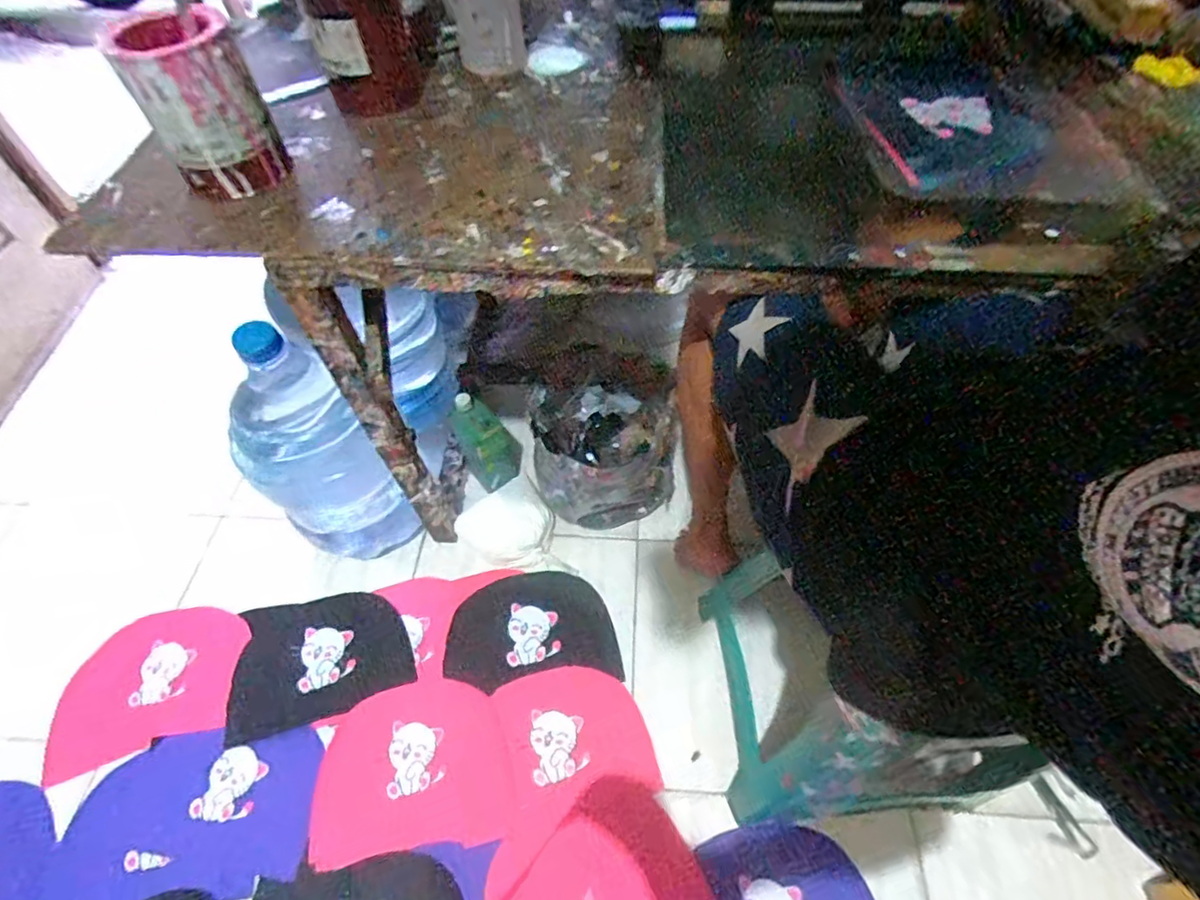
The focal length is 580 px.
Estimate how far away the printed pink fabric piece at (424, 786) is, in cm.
86.7
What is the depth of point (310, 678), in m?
0.96
